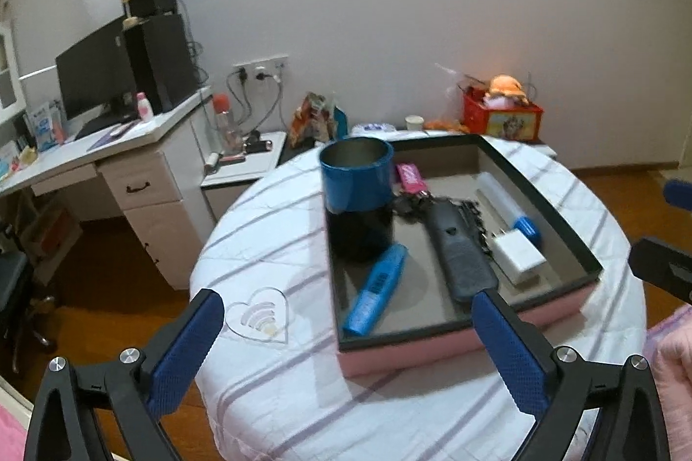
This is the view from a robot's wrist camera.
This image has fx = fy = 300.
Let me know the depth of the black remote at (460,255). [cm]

26.7 cm, roughly.

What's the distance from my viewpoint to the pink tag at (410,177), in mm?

Estimated at 383 mm.

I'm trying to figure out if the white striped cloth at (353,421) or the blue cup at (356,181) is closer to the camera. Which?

The white striped cloth, it seems.

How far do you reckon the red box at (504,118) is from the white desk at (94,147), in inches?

Estimated: 61.8 in.

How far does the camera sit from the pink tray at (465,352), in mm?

That's 205 mm.

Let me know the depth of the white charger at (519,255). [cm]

It's 25.3 cm away.

